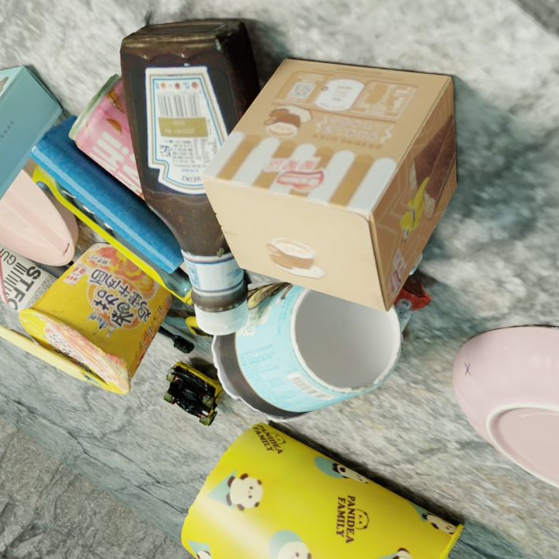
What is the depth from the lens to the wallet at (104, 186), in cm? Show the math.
Edge pixels: (46, 131), (180, 265)
Physical size across the view: about 14.2 cm
Size in pixels = sqrt((180 - 46)^2 + (265 - 131)^2) = 190 px
Focal length: about 710 px
Depth = focal length * physical size / size in pixels = 710 * 14.2 / 190 = 53.1 cm
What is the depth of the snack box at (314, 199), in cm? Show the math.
Edge pixels: (203, 180), (457, 180)
Physical size across the view: about 13.3 cm
Size in pixels = 457 - 203 = 254 px
Depth = focal length * physical size / size in pixels = 710 * 13.3 / 254 = 37.2 cm
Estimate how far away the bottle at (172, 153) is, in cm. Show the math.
Edge pixels: (184, 21), (216, 335)
Physical size across the view: about 19.3 cm
Size in pixels = sqrt((216 - 184)^2 + (335 - 21)^2) = 316 px
Depth = focal length * physical size / size in pixels = 710 * 19.3 / 316 = 43.4 cm
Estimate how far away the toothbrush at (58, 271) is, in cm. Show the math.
Edge pixels: (40, 263), (190, 352)
Physical size across the view: about 20.3 cm
Size in pixels = sqrt((190 - 40)^2 + (352 - 263)^2) = 174 px
Depth = focal length * physical size / size in pixels = 710 * 20.3 / 174 = 82.8 cm
